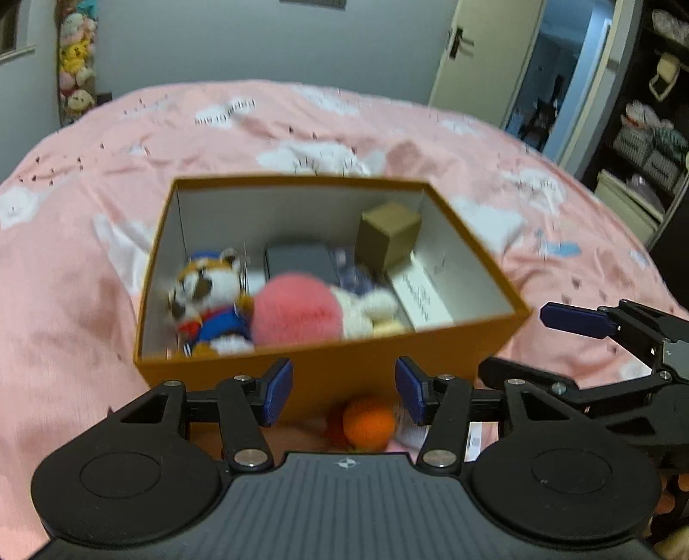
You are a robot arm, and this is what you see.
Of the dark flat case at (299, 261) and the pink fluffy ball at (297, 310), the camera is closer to the pink fluffy ball.
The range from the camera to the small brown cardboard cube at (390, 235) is 32 cm.
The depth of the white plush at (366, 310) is 26 cm.
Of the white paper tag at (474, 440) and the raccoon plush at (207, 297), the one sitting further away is the white paper tag.
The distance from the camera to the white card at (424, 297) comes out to 35 cm.
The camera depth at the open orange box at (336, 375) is 21 cm.
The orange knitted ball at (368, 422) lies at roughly 23 cm from the camera.
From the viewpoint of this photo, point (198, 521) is 4 cm away.
